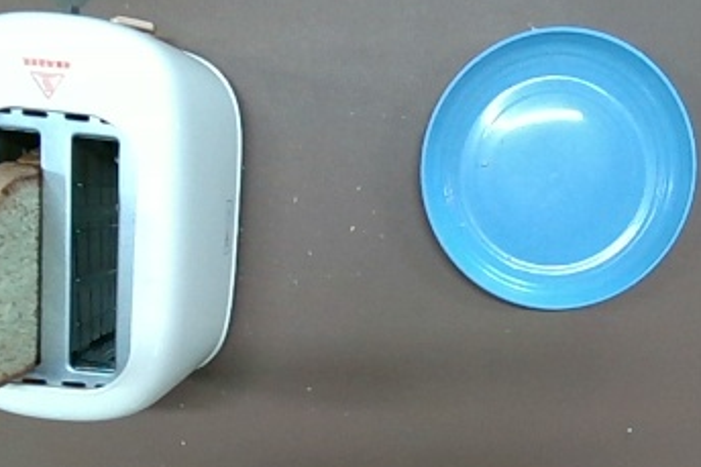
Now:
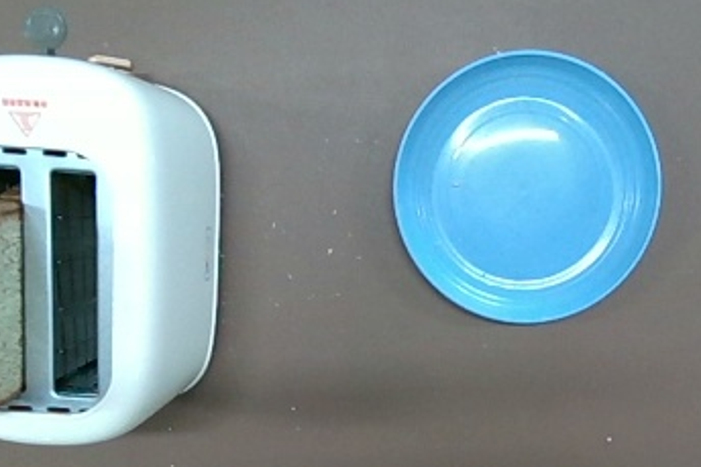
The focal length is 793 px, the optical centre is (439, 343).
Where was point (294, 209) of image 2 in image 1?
[317, 183]
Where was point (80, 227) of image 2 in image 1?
[98, 195]
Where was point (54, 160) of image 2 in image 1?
[75, 124]
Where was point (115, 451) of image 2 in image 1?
[128, 428]
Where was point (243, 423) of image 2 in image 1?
[257, 402]
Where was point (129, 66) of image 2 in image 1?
[151, 29]
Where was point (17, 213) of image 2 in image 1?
[36, 178]
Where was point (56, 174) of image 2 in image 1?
[77, 139]
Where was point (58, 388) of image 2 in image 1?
[73, 362]
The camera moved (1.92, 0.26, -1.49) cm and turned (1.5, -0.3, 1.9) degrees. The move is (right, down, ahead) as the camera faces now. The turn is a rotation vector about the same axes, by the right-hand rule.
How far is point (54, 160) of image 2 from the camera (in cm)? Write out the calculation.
In image 1: (75, 124)
Lens distortion: small
Without the rotation = (75, 124) rotated by (-1.5, 0.3, -1.9) degrees = (76, 159)
Shift in x = 76 − 54 = 22 px
Pixels from centre = 76 − 439 = -363 px
Depth = (focal length × move right − pixels from centre × move ahead) ÷ shift = (793 × 1.92 − (-363) × (-1.49)) ÷ 22 = (1522.56 − 540.87) ÷ 22 = 981.69 ÷ 22 = 44.6 cm
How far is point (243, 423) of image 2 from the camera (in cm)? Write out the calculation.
In image 1: (257, 402)
Lens distortion: small
Without the rotation = (257, 402) rotated by (-1.5, 0.3, -1.9) degrees = (263, 429)
Shift in x = 263 − 243 = 20 px
Pixels from centre = 263 − 439 = -176 px
Depth = (focal length × move right − pixels from centre × move ahead) ÷ shift = (793 × 1.92 − (-176) × (-1.49)) ÷ 20 = (1522.56 − 262.24) ÷ 20 = 1260.32 ÷ 20 = 63.0 cm
